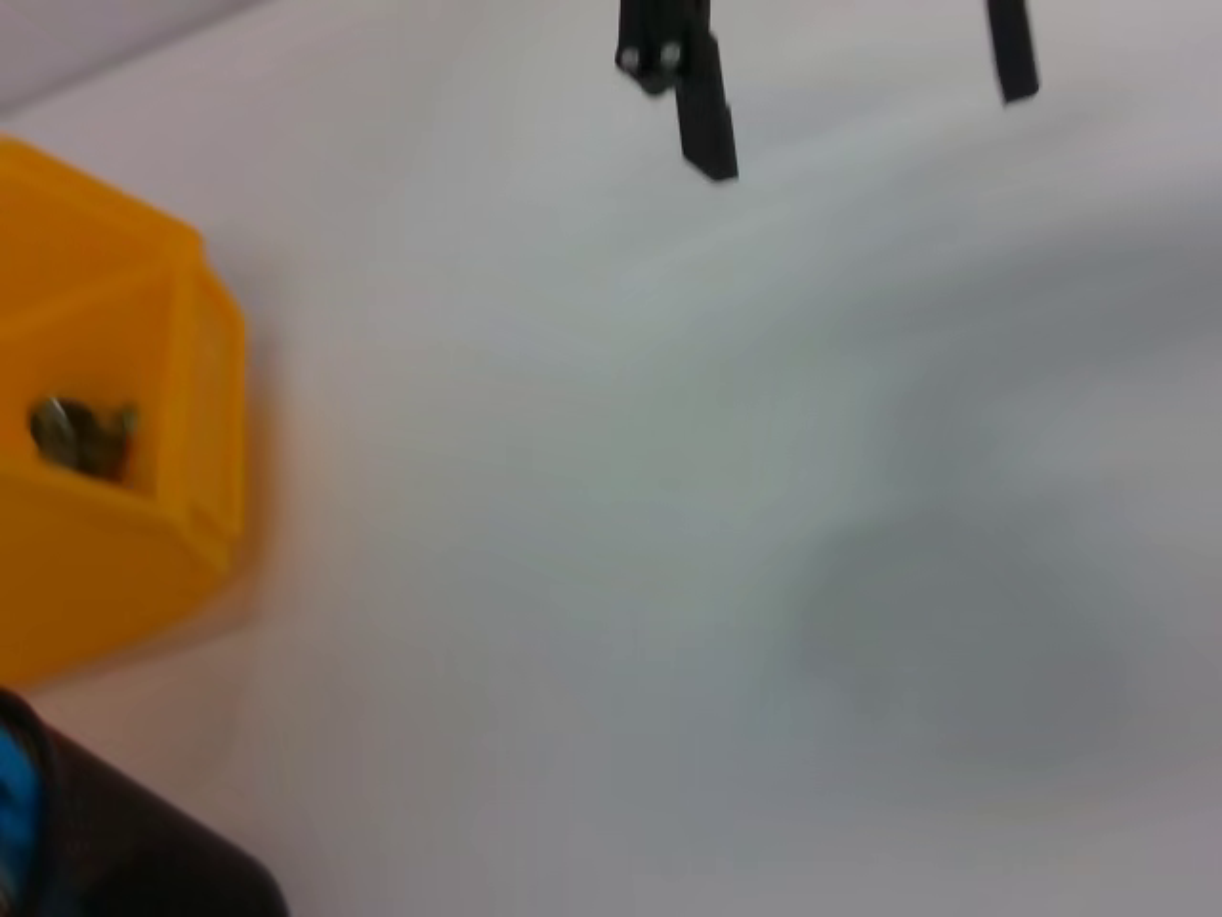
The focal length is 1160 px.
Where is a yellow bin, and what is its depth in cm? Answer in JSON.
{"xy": [117, 314], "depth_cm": 40.9}
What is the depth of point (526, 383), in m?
0.395
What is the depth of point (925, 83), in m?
0.424
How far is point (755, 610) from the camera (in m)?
0.320
